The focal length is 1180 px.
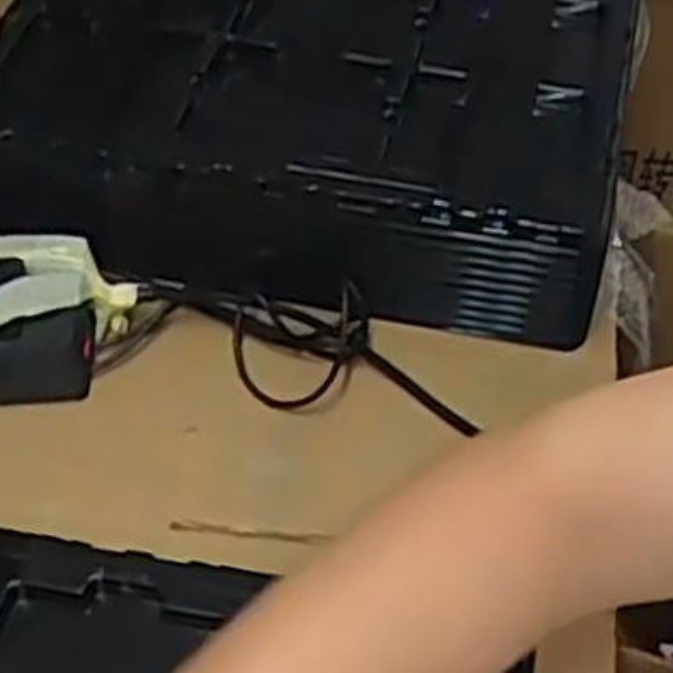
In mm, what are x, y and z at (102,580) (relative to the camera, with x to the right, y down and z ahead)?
(-98, 103, 515)

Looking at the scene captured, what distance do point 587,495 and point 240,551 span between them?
194 mm

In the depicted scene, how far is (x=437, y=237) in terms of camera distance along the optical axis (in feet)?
1.84

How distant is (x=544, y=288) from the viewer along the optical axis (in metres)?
0.57

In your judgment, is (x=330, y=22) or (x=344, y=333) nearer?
(x=344, y=333)

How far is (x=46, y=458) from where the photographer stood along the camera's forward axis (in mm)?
553

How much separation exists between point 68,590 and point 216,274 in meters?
0.18

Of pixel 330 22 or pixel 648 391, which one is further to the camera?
pixel 330 22

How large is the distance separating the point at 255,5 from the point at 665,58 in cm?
62.1

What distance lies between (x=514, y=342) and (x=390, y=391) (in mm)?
73

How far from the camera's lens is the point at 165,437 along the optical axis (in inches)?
22.55

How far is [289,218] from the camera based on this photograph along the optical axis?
57.3cm

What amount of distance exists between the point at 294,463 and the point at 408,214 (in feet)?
0.42

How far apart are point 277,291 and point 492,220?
0.12m

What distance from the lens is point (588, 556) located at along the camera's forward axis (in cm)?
39.4

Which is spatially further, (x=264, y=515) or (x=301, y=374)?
(x=301, y=374)

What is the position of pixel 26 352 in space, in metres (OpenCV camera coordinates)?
(-0.144, 0.007, 0.561)

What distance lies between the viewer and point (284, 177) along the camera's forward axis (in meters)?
0.57

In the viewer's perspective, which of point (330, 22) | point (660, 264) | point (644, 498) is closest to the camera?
point (644, 498)

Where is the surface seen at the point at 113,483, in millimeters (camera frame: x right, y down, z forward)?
(-101, 66, 550)

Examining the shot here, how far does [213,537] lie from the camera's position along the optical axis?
540mm

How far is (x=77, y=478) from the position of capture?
54.7 centimetres

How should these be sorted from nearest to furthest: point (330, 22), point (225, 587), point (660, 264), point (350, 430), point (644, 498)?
point (644, 498)
point (225, 587)
point (350, 430)
point (330, 22)
point (660, 264)
